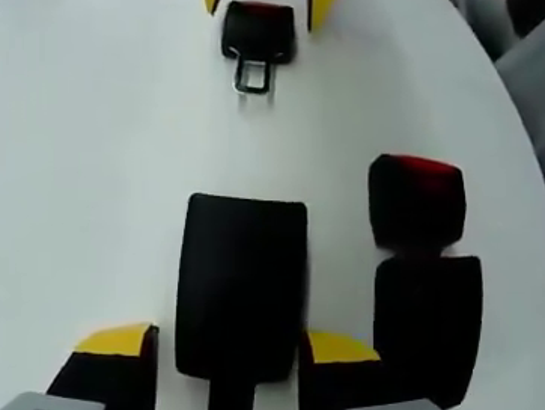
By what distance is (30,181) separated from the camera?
0.481 ft

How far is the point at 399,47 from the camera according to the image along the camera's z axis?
0.753 ft

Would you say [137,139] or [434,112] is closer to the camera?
[137,139]

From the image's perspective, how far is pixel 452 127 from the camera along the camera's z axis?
0.664ft

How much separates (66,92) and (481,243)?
288 millimetres

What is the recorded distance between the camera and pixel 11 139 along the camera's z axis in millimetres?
154

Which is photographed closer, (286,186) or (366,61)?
(286,186)

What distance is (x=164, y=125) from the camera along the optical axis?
17.2 cm

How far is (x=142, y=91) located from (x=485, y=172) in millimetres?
242

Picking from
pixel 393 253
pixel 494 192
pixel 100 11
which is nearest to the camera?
pixel 393 253

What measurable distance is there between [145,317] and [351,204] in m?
0.12

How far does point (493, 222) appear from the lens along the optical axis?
0.18 meters

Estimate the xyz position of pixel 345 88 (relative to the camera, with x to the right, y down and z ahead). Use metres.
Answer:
(0.051, -0.077, 0.201)

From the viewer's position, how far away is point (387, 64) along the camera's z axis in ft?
0.71

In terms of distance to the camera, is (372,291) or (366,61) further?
(366,61)

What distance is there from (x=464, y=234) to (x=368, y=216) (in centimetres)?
6.9

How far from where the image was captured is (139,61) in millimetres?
189

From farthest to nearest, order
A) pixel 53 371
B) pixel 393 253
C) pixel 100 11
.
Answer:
1. pixel 100 11
2. pixel 393 253
3. pixel 53 371

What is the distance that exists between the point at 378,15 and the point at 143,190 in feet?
0.83

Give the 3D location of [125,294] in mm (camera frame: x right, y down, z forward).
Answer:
(-67, 44, 134)

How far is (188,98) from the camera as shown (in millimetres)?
181

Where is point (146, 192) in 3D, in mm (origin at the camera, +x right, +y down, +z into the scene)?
(-64, -6, 155)

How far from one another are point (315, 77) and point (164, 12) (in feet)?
0.44
